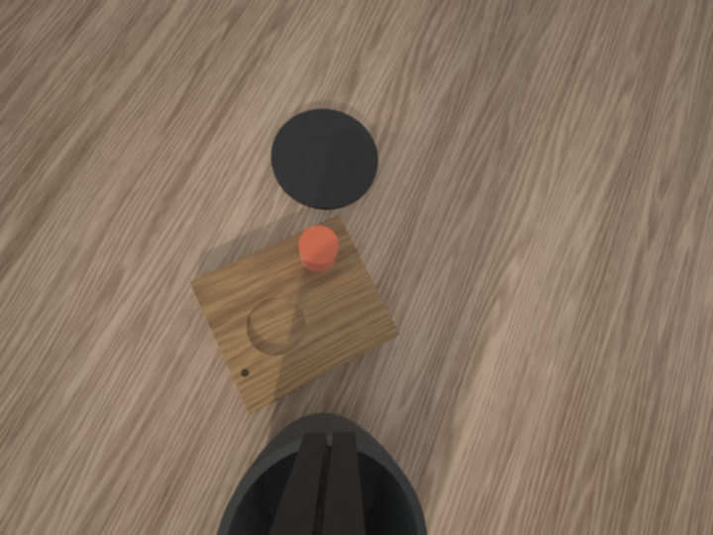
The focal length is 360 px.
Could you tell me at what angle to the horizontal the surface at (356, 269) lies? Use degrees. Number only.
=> 0
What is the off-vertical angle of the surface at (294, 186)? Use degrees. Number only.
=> 90
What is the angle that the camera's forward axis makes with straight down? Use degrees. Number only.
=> 12
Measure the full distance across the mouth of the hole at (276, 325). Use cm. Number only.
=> 4
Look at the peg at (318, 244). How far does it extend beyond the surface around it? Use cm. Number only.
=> 3
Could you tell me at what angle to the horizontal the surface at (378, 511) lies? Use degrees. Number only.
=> 83
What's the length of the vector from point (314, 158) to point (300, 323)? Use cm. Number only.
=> 13
